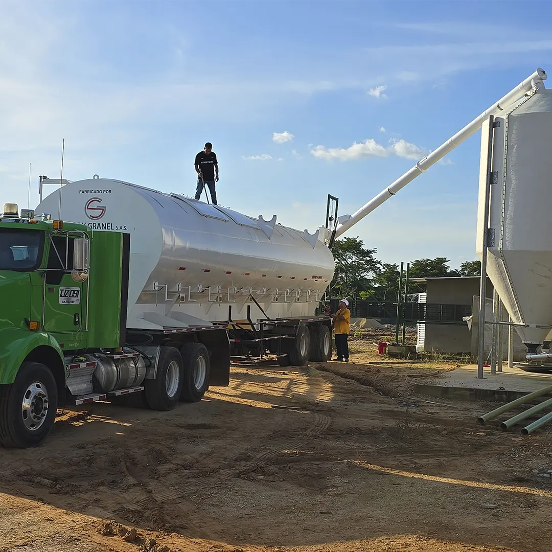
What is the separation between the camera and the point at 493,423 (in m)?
10.8

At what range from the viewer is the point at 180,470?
7598 mm

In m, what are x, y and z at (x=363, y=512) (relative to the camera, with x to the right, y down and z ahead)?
(0.77, 2.08, 6.17)

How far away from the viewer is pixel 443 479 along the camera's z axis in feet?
24.3

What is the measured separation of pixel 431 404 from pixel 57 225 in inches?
295

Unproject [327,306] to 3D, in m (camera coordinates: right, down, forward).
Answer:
(1.63, 0.97, 21.97)

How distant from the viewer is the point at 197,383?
12.6 metres

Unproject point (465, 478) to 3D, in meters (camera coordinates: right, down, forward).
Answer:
(2.02, 2.16, 7.46)

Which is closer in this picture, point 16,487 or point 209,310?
point 16,487

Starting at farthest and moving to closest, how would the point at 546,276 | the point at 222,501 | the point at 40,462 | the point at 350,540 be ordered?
1. the point at 546,276
2. the point at 40,462
3. the point at 222,501
4. the point at 350,540

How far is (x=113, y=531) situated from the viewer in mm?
5586

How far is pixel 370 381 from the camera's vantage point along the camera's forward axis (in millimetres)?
15633

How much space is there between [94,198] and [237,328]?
16.6 feet

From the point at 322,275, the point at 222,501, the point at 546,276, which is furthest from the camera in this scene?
the point at 322,275

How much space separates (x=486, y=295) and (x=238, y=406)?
13895 mm

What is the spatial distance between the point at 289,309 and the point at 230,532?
13827mm

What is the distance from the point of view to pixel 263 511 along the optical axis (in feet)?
20.2

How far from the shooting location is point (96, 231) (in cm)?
1002

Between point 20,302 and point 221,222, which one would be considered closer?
point 20,302

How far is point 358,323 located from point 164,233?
27.3 metres

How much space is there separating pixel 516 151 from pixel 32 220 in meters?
9.46

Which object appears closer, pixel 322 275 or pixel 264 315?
pixel 264 315

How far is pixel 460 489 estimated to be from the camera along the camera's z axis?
697cm
